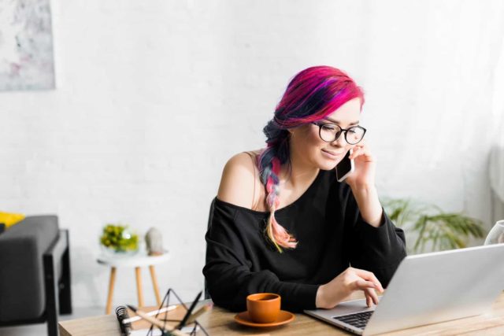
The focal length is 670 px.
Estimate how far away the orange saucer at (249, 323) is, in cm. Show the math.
Edges: (234, 320), (294, 317)
Real size parallel to the image plane ≈ 11.9 cm
Size in pixels = √((294 − 234)² + (320 − 317)²) = 60 px
Distance from the camera = focal length × real size ÷ size in pixels = 670 × 11.9 ÷ 60 = 132.9 cm
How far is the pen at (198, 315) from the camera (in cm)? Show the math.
Edges: (186, 322), (211, 304)
Real size parallel to the image plane ≈ 4.7 cm
Size in pixels = √((211 − 186)² + (322 − 304)²) = 31 px
Distance from the camera = focal length × real size ÷ size in pixels = 670 × 4.7 ÷ 31 = 101.6 cm
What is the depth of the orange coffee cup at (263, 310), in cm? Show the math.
Edges: (246, 308), (280, 308)
Real size parallel to the image plane ≈ 6.6 cm
Size in pixels = 280 − 246 = 34 px
Distance from the camera = focal length × real size ÷ size in pixels = 670 × 6.6 ÷ 34 = 130.1 cm
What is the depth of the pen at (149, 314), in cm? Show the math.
Edges: (122, 322), (177, 306)
Real size parallel to the image plane ≈ 11.4 cm
Size in pixels = √((177 − 122)² + (322 − 306)²) = 57 px
Distance from the camera = focal length × real size ÷ size in pixels = 670 × 11.4 ÷ 57 = 134.0 cm
